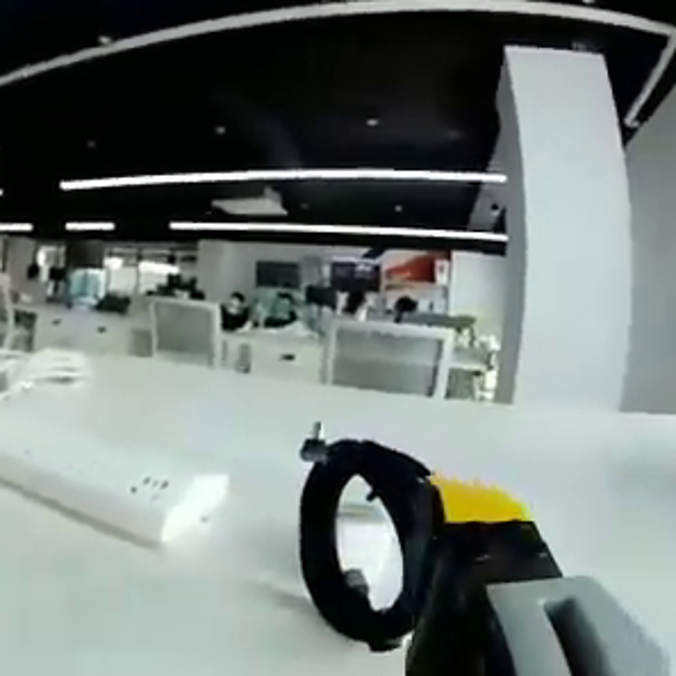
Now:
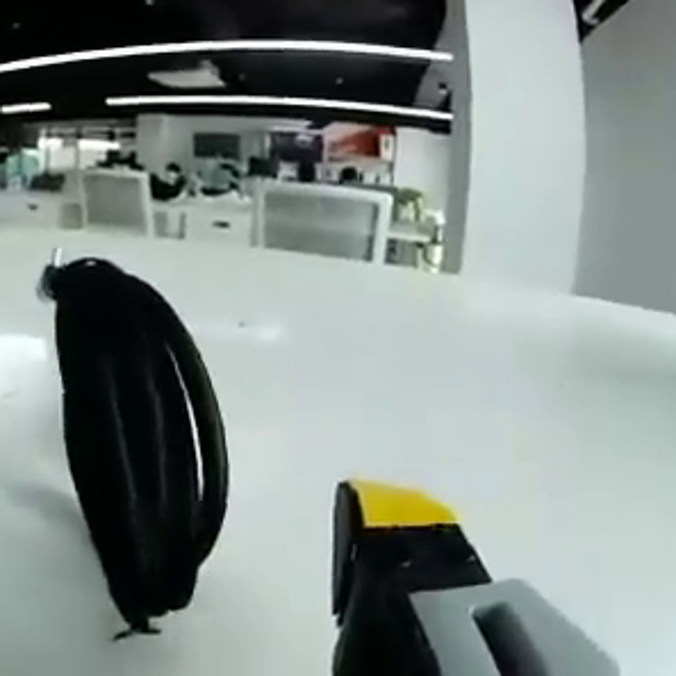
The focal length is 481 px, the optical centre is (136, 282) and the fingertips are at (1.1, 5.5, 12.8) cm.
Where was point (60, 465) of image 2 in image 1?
[282, 574]
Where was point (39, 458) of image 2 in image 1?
[252, 566]
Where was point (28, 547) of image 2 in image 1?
[256, 630]
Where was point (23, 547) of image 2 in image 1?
[253, 631]
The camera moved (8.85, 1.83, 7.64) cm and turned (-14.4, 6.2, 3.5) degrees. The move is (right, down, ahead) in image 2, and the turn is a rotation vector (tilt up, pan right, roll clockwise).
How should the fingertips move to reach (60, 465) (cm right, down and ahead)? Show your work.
Match in image 1: (282, 574)
Lens distortion: too large to triangulate
Estimated depth ~ 19.7 cm
Right of the camera ~ -3.3 cm
Down from the camera ~ 8.0 cm
Offset = (right, down, depth) - fingertips = (-3.3, 8.0, 19.7) - (1.1, 5.5, 12.8) = (-4.4, 2.5, 6.9) cm
Between the fingers? no
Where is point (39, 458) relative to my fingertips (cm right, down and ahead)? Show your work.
Match in image 1: (252, 566)
Lens distortion: too large to triangulate
Estimated depth ~ 20.1 cm
Right of the camera ~ -4.3 cm
Down from the camera ~ 7.9 cm
Offset = (right, down, depth) - fingertips = (-4.3, 7.9, 20.1) - (1.1, 5.5, 12.8) = (-5.4, 2.4, 7.3) cm
Between the fingers? no
